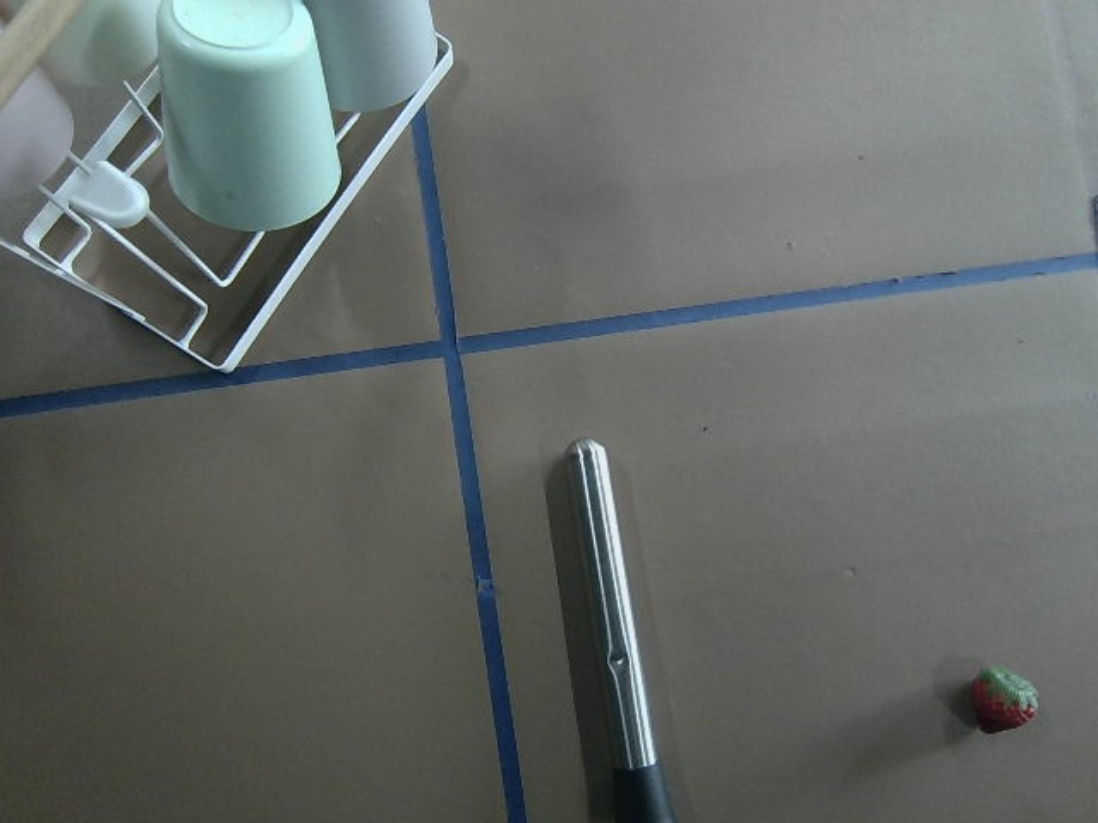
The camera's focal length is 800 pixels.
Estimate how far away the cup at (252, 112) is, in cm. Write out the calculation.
Real size ≈ 6.4 cm
Edge pixels: (165, 118), (328, 108)
Size in pixels = √((328 − 165)² + (118 − 108)²) = 163 px
Distance from the camera = focal length × real size / size in pixels = 800 × 6.4 / 163 = 31.4 cm
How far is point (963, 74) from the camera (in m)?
0.489
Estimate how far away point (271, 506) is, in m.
0.432
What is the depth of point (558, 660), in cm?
43.3
